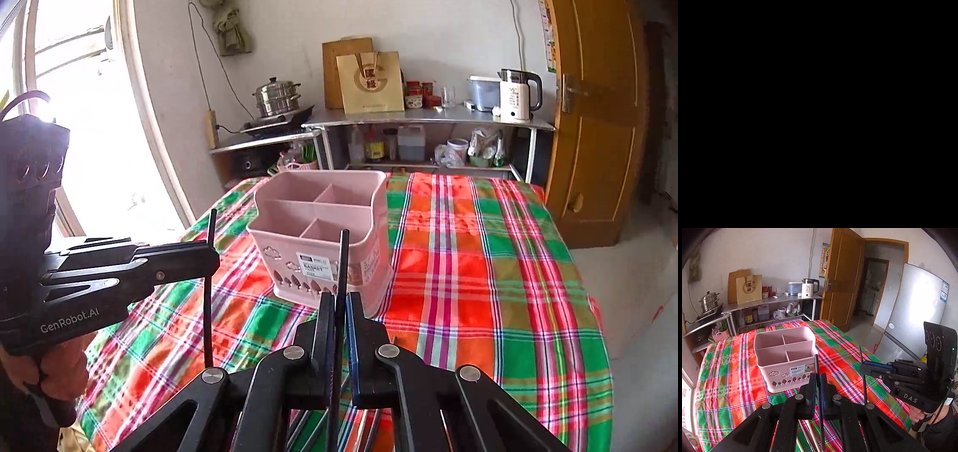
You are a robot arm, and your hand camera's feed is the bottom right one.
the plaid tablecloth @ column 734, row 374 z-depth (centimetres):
27
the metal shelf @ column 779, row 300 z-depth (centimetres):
101
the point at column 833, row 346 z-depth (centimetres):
47
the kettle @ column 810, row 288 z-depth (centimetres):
109
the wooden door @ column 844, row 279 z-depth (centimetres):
129
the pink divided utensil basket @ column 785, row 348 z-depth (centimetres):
25
